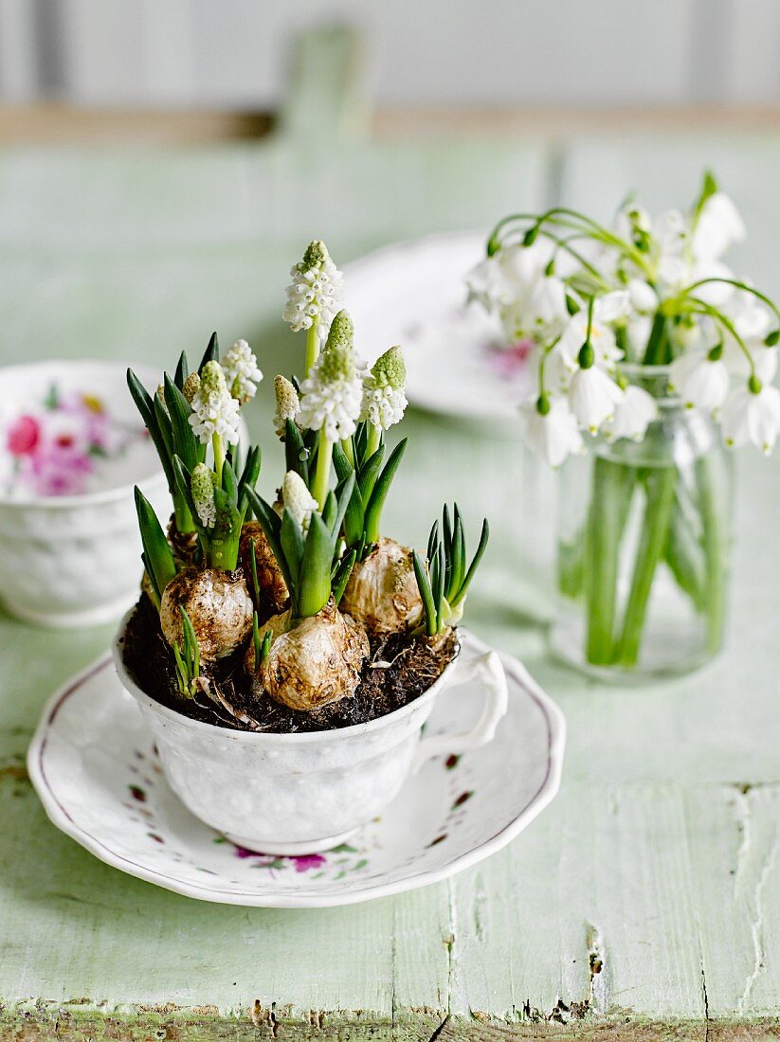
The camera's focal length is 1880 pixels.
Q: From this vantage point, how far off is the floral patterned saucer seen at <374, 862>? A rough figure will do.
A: Close to 21 in.
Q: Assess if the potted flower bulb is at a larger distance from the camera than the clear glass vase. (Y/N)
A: N
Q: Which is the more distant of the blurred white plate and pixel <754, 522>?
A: That would be the blurred white plate.
